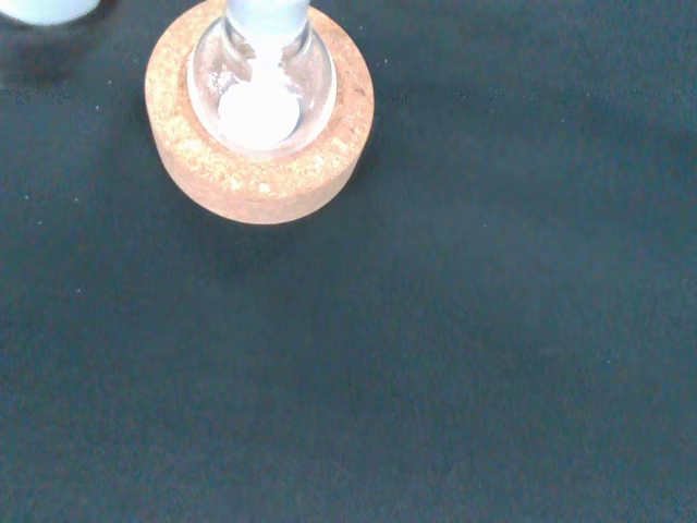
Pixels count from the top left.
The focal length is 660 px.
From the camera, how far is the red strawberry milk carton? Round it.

not found

